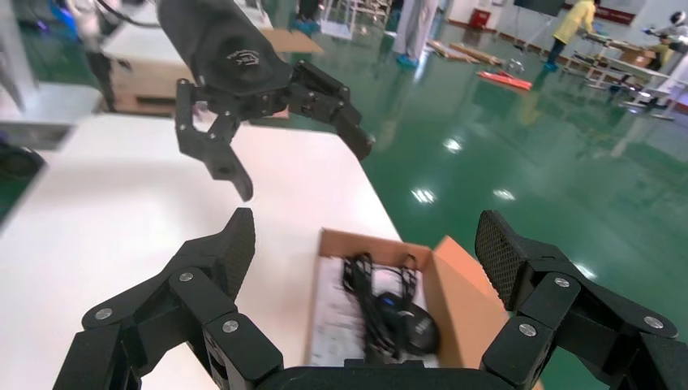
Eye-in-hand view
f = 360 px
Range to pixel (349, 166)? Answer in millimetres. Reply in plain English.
The distance between the lens and pixel (349, 166) is 767 mm.

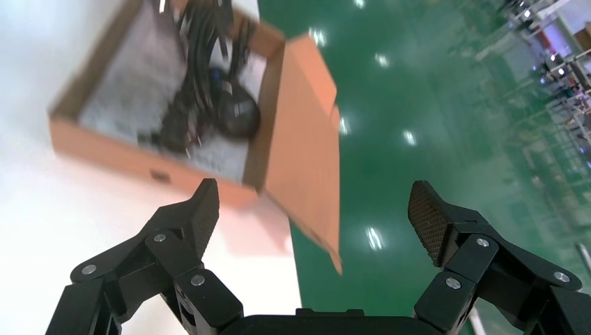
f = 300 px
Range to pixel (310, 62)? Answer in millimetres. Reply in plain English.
The distance between the lens and pixel (310, 62) is 481 mm.

